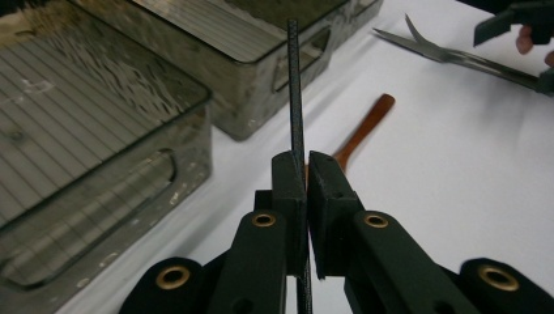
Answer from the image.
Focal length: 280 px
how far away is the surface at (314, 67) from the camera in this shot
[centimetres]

roughly 27.3 centimetres

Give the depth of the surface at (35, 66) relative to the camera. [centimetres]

roughly 25.4 centimetres

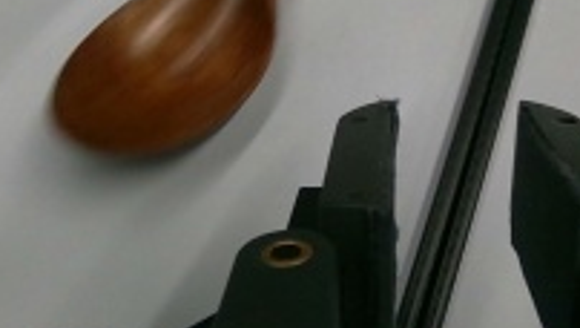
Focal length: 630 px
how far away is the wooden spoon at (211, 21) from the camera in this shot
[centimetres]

roughly 16.1 centimetres

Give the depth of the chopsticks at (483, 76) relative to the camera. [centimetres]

roughly 17.1 centimetres

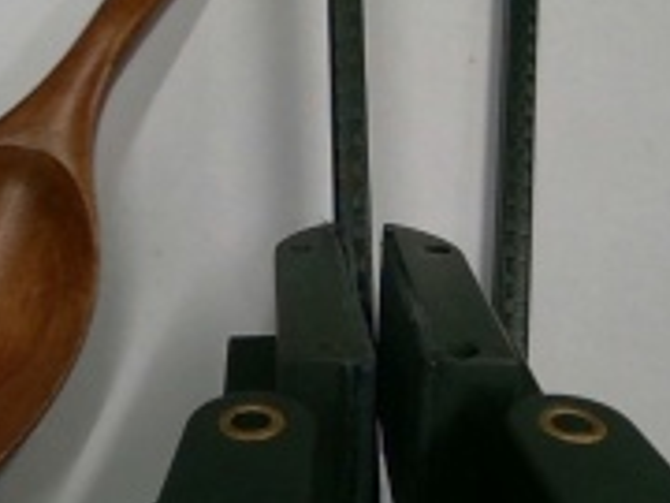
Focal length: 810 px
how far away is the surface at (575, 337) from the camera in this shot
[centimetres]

roughly 13.8 centimetres

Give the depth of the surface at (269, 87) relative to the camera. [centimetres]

roughly 15.3 centimetres

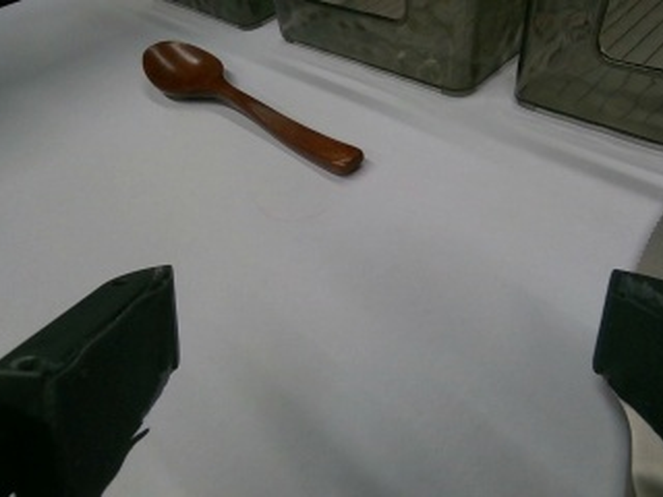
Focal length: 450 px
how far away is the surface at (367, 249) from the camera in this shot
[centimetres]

roughly 17.1 centimetres

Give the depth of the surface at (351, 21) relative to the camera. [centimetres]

roughly 24.7 centimetres

